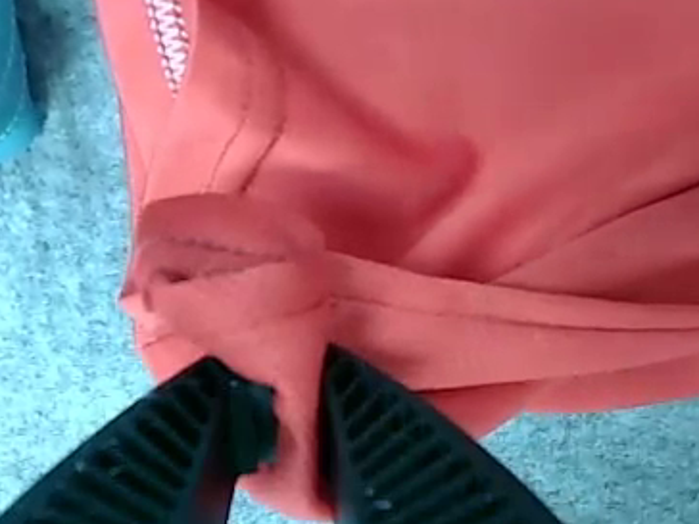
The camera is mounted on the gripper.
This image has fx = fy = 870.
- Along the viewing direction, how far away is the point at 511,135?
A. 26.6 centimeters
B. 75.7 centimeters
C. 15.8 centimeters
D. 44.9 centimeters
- C. 15.8 centimeters
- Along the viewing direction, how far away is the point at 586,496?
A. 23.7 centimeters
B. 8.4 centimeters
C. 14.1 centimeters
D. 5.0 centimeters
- A. 23.7 centimeters
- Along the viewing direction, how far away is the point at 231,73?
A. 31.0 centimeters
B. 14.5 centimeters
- B. 14.5 centimeters
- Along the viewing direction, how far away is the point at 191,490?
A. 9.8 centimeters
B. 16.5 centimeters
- A. 9.8 centimeters
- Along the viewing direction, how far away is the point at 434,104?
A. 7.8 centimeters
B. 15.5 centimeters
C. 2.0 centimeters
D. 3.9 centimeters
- B. 15.5 centimeters
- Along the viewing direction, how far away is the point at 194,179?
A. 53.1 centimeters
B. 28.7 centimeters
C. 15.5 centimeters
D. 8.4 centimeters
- C. 15.5 centimeters
